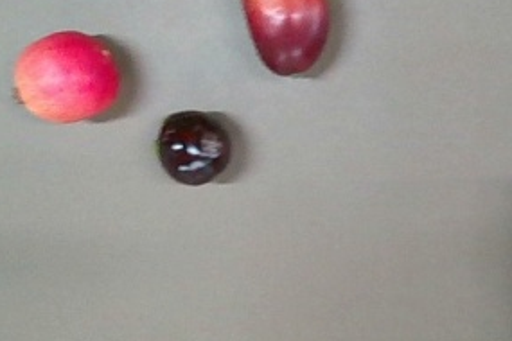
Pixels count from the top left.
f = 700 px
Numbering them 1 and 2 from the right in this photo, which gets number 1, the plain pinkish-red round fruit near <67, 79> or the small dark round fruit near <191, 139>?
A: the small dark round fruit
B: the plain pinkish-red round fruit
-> A
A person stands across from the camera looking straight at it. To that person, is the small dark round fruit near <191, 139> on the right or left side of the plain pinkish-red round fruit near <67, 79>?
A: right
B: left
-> B
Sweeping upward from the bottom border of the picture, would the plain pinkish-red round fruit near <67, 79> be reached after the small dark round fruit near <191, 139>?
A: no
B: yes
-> B
